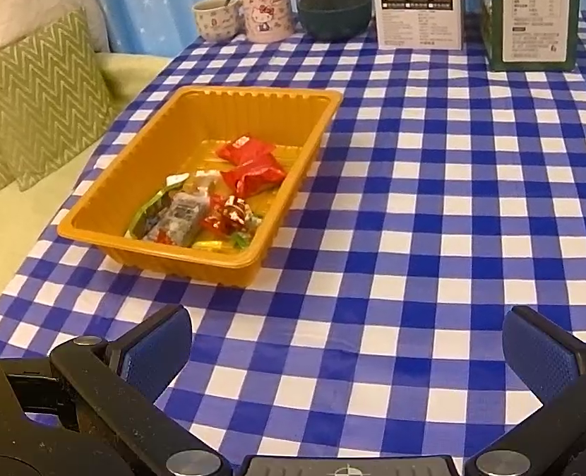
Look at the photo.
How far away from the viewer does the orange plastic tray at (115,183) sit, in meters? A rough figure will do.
0.54 m
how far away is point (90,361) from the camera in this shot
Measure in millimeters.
86 mm
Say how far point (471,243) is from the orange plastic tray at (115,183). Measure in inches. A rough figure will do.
14 in
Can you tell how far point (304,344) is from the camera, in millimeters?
423 mm
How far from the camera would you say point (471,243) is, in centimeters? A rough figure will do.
47 cm
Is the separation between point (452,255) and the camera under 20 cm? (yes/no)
no
